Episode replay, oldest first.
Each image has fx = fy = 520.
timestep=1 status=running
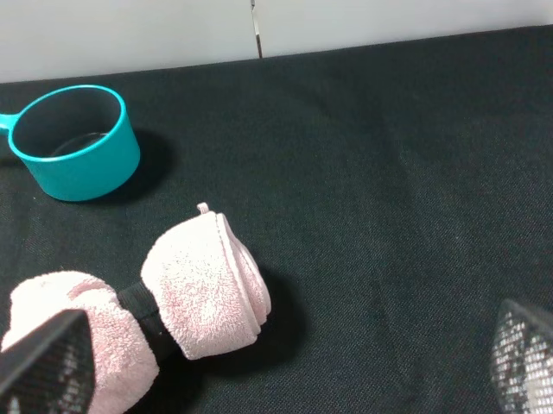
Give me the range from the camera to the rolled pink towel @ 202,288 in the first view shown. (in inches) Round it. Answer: Around 14 in.
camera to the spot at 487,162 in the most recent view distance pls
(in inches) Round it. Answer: Looks like 20 in.
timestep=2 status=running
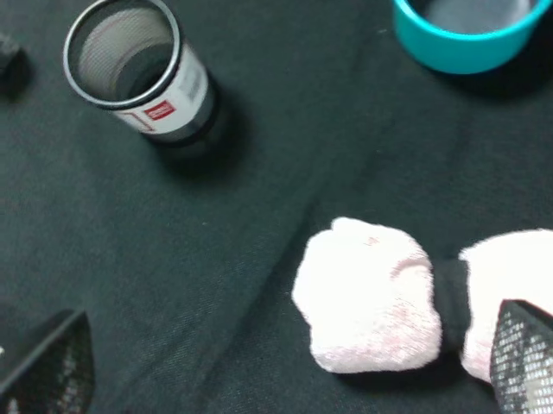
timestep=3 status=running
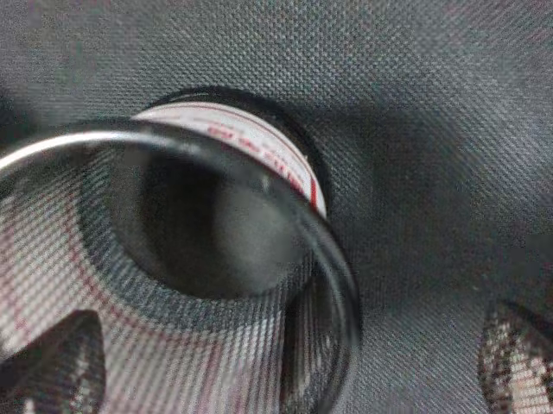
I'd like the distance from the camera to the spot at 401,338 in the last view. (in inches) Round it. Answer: Roughly 8 in.
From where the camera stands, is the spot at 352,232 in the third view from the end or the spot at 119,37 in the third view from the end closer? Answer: The spot at 352,232 in the third view from the end, it seems.
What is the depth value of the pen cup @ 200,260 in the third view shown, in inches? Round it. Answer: It's 8 in away.
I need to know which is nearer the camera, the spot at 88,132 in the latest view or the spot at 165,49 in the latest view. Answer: It looks like the spot at 88,132 in the latest view is nearer.
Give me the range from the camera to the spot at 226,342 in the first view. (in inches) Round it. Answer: Its depth is about 15 in.
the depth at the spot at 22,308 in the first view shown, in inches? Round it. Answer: It's about 14 in away.
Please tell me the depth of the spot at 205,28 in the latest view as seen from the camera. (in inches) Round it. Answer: Close to 7 in.
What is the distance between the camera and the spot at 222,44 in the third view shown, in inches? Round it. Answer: Its depth is about 7 in.
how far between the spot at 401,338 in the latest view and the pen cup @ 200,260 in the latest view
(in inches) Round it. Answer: About 3 in.
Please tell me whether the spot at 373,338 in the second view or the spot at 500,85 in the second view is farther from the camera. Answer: The spot at 500,85 in the second view is further.
